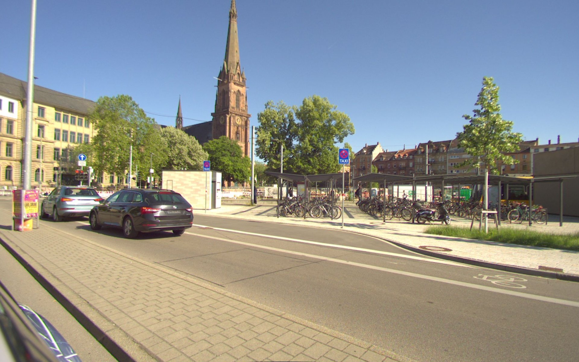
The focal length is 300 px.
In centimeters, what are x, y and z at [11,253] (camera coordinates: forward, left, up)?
(645, 586, -153)

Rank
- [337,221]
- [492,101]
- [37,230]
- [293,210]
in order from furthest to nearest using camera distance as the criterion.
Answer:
1. [293,210]
2. [337,221]
3. [492,101]
4. [37,230]

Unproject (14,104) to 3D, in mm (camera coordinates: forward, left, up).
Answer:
(61748, 55529, 15022)

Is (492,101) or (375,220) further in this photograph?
(375,220)

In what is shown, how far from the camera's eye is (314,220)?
16318 millimetres

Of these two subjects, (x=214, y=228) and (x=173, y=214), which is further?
(x=214, y=228)

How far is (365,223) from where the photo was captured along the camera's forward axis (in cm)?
1521

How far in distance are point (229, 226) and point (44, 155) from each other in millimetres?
73407

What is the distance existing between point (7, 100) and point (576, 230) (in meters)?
85.2

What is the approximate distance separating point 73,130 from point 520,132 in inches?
3407

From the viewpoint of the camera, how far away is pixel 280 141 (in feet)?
206

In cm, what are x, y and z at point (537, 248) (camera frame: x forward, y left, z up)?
(839, -705, -186)

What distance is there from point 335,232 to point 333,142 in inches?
2026

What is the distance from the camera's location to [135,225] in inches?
335

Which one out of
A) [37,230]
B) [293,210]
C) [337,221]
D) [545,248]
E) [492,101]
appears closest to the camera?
[545,248]

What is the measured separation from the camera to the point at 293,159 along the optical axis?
218 ft

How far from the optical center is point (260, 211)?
22.8 meters

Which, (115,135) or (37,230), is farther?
(115,135)

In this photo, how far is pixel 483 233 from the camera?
10.7 metres

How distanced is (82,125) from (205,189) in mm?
70427

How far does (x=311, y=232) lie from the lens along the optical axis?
36.7ft

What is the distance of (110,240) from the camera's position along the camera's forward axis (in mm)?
8585

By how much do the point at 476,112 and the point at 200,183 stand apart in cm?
1745
